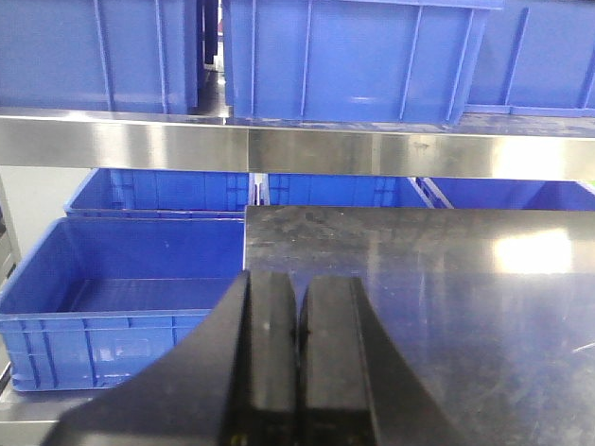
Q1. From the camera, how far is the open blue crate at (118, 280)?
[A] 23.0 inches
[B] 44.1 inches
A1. [B] 44.1 inches

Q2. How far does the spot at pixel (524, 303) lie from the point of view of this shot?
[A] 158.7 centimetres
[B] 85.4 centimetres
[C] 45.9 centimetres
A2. [C] 45.9 centimetres

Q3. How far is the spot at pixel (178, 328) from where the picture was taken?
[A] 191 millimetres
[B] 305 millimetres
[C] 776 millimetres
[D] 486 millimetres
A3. [C] 776 millimetres

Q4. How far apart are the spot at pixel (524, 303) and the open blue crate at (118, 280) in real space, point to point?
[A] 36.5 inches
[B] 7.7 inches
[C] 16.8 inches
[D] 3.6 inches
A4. [A] 36.5 inches

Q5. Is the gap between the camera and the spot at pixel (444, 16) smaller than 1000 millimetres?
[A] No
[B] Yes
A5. [B] Yes

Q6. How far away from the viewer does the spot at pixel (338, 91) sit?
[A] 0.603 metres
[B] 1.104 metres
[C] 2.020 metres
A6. [A] 0.603 metres

